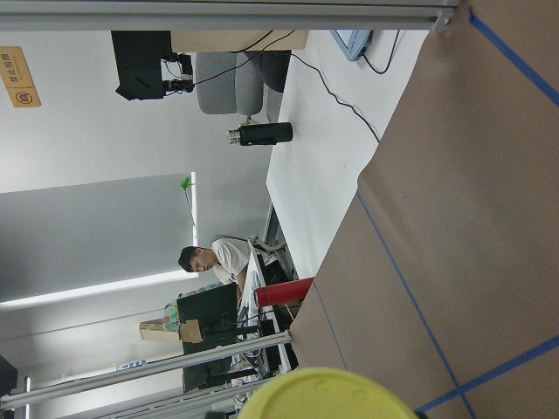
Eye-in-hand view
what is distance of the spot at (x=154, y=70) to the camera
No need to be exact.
115 cm.
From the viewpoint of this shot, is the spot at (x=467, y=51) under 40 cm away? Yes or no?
No.
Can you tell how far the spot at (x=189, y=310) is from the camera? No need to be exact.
213 cm.
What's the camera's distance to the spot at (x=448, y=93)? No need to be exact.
55 cm.
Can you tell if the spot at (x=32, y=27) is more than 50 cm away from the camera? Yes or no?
No.
